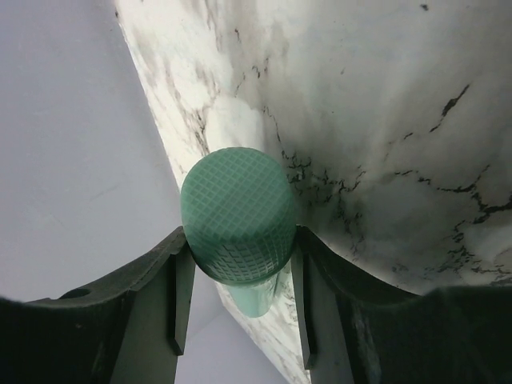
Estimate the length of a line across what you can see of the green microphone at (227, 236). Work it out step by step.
Real size ≈ 4.1 cm
Edges: (190, 249), (296, 214)
Size in the image = √((296 − 190)² + (249 − 214)²) = 112 px
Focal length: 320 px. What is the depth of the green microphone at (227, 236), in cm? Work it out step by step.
Depth = focal length × real size / size in the image = 320 × 4.1 / 112 = 11.7 cm
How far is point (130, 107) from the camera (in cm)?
24.4
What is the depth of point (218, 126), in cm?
16.4
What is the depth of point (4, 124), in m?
0.19
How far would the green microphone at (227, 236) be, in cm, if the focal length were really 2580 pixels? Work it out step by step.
Depth = focal length × real size / size in the image = 2580 × 4.1 / 112 = 94.4 cm
